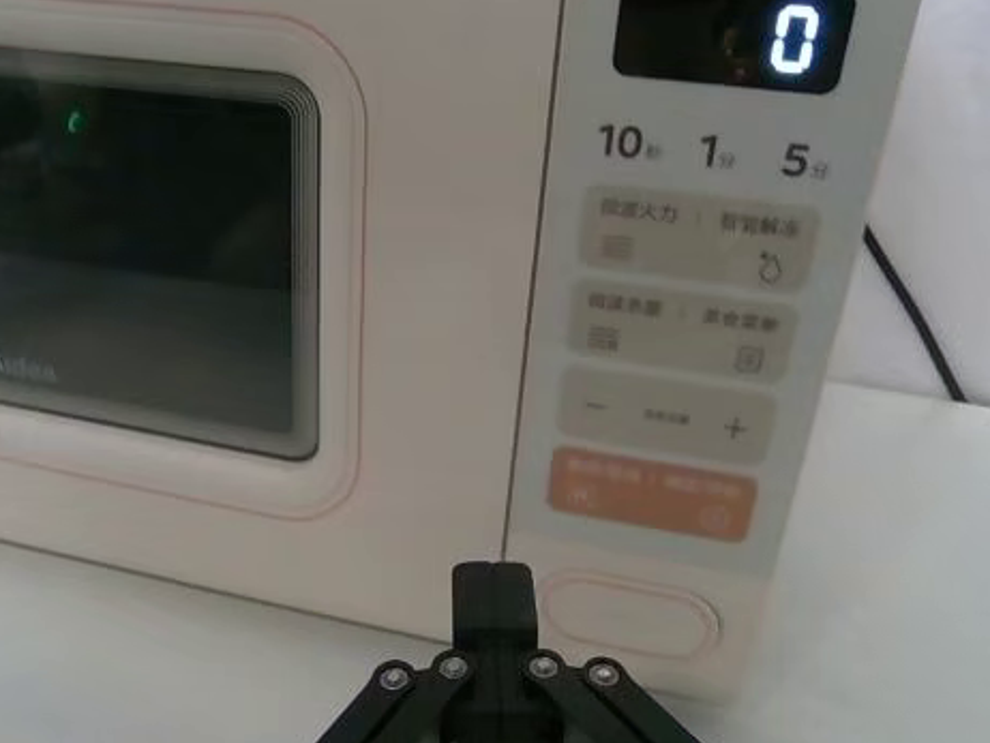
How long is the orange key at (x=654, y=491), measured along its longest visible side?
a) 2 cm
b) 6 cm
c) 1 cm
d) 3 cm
b) 6 cm

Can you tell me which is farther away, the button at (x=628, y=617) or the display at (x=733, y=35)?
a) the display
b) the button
b) the button

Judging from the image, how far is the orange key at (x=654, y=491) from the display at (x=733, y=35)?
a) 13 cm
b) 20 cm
a) 13 cm

